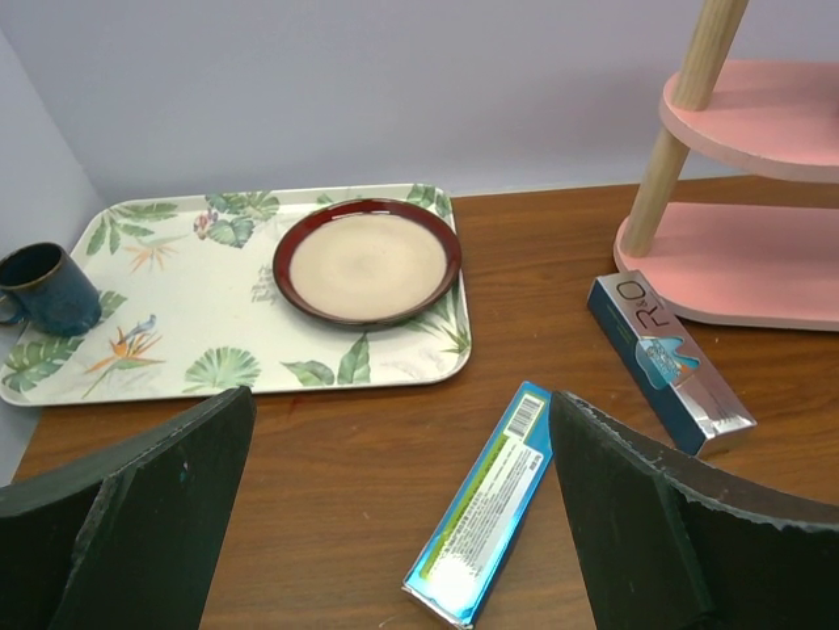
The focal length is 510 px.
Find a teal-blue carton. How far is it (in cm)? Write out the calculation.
Location: (485, 519)
Opposite edges: (460, 488), (522, 519)
Size in pixels = sqrt((522 - 460)^2 + (519 - 488)^2) = 69 px
True size: about 4.8 cm
Distance from the camera = focal length * true size / size in pixels = 510 * 4.8 / 69 = 35.5 cm
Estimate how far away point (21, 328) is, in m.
0.506
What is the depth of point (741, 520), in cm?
6.2
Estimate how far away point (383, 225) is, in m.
0.607
